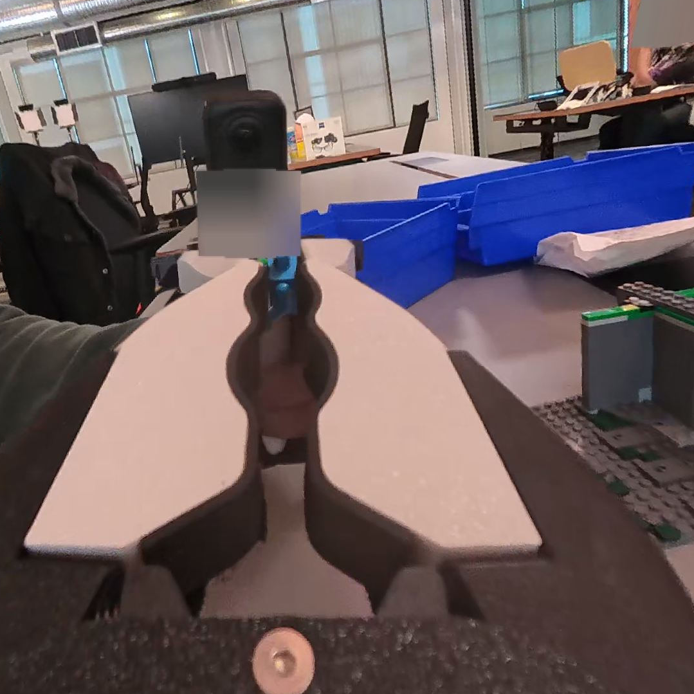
From where this photo was taken, how far away is point [86, 479] (inches)? Digits only.
Answer: 2.7
Depth of point [596, 591] from the viewer (inches)? Digits only.
Answer: 2.6
Determine whether point [61, 150] is positioned at a distance of less than 100 inches from the camera. (Y/N)
Answer: Y
Guess how far point [666, 215] is from the lens. Report lengths in inches. Digits only.
Answer: 27.0
